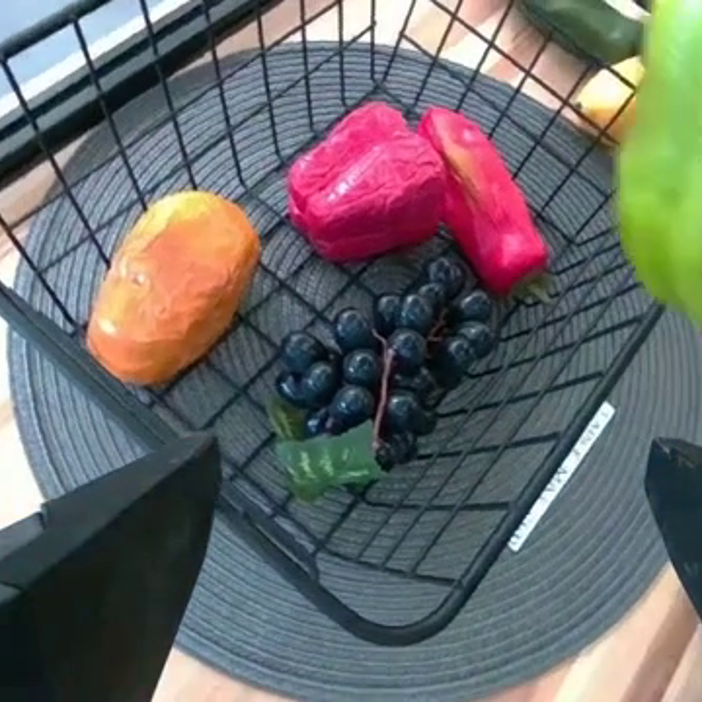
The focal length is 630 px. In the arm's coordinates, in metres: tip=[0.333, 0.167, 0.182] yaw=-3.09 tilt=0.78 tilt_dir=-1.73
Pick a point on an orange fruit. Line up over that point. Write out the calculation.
Orange fruit: pixel (170, 283)
Going straight down, the gripper lands at: (327, 566)
Gap right in the image ~ -0.074 m
Gap up in the image ~ 0.102 m
Image right, in the arm's axes = (cos(yaw), sin(yaw)) = (cos(-3.09), sin(-3.09)) = (-0.999, -0.052)
Image up, in the arm's axes = (-sin(yaw), cos(yaw)) = (0.052, -0.999)
Move = gap right * image right + gap up * image up = -0.074 * (-0.999, -0.052) + 0.102 * (0.052, -0.999) = (0.079, -0.098) m
Goal = tip + move = (0.333, 0.167) + (0.079, -0.098) = (0.412, 0.069) m
Length of the move = sqrt(0.079**2 + (-0.098)**2) = 0.126 m
Lined up before the move (within 0.02 m)? 0.126 >= 0.02, so no
